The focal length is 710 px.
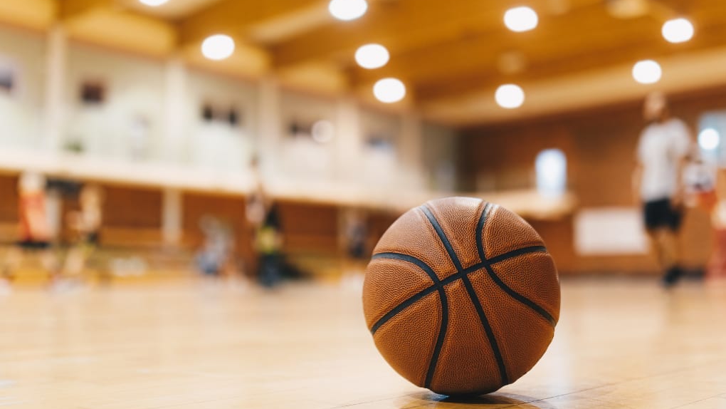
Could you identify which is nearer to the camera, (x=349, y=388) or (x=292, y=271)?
(x=349, y=388)

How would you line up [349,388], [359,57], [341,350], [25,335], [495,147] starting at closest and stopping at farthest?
[349,388], [341,350], [25,335], [359,57], [495,147]

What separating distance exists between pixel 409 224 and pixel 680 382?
943 mm

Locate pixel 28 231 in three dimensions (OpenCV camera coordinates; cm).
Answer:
(-501, 41, 1055)

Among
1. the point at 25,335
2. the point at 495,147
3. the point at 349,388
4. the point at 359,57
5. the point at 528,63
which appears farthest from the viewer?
the point at 495,147

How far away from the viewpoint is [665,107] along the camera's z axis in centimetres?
846

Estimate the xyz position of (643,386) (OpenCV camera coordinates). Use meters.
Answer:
(0.80, 0.52, 2.01)

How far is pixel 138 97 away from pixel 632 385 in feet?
53.3

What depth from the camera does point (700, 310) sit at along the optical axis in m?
5.67

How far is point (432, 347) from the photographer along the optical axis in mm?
1759

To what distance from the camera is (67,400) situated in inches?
69.5

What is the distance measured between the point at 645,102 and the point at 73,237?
628 inches

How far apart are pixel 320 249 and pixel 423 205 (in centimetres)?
1894

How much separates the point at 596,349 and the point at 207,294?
25.7 ft

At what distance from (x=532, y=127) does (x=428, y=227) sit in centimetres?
2265

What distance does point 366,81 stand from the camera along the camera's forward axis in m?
20.3

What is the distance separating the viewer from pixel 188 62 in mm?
17611

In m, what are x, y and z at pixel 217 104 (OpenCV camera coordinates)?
(-3.77, -2.59, 18.28)

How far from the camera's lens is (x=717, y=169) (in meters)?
19.3

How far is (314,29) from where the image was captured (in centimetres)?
1684

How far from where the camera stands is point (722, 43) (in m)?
15.9

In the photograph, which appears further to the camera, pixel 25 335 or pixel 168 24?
pixel 168 24

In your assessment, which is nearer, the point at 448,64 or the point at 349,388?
the point at 349,388
